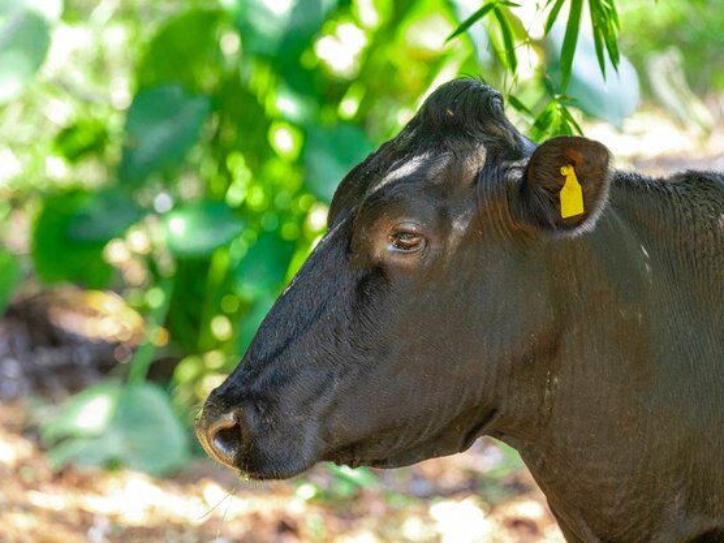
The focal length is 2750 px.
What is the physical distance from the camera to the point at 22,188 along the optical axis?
705 inches

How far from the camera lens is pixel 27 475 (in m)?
12.4

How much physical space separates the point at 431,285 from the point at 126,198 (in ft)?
26.4

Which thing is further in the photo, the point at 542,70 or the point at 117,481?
the point at 117,481

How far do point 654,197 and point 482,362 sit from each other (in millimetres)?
700

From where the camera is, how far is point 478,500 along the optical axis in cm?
1215

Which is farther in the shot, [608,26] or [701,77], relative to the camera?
[701,77]

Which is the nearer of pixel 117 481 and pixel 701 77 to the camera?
pixel 117 481

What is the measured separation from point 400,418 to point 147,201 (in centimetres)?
871

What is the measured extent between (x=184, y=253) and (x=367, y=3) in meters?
2.15

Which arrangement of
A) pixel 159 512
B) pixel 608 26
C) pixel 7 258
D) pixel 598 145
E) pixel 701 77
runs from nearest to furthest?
1. pixel 598 145
2. pixel 608 26
3. pixel 159 512
4. pixel 7 258
5. pixel 701 77

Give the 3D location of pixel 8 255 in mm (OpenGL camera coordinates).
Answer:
(-1870, 83, -14529)

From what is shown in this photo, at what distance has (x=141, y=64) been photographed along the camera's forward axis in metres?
14.6

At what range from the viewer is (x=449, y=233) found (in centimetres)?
578

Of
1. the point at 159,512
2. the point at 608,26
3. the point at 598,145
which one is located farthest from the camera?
the point at 159,512

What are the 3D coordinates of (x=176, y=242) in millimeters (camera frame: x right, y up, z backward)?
(-874, 135, -12940)

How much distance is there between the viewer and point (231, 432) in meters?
5.67

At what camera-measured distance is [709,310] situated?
248 inches

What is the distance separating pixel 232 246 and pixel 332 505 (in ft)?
7.35

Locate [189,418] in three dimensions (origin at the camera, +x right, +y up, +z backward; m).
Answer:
(-0.85, -0.73, -13.60)

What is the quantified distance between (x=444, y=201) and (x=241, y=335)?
268 inches

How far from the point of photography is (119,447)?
40.6ft

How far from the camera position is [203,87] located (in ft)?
48.8
